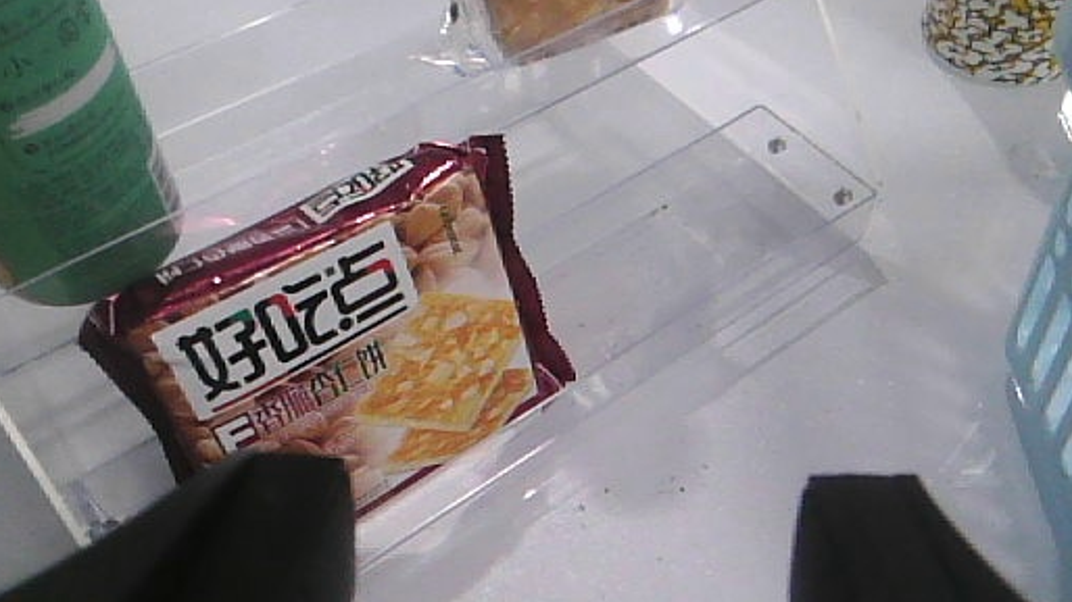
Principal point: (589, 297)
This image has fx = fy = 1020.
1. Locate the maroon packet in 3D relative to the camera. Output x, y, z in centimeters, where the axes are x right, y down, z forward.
(-7.5, 1.0, 34.0)
